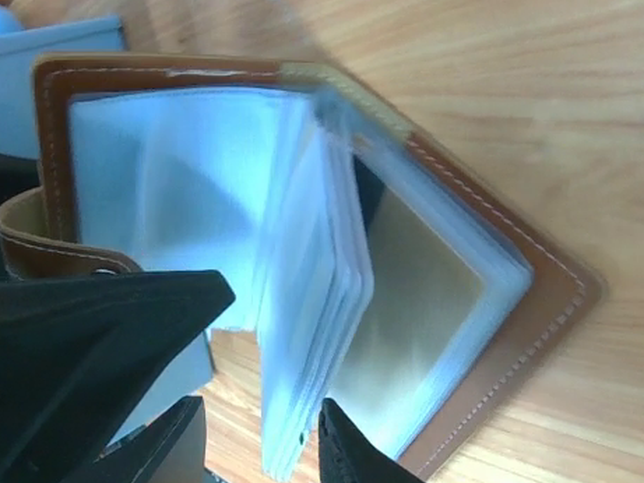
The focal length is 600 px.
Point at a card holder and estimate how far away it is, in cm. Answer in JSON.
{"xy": [239, 166], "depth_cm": 16.3}
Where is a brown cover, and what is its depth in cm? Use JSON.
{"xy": [559, 288], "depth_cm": 13.0}
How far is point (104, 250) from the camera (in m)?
0.159
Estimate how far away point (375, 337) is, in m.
0.170
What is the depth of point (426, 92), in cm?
13.5
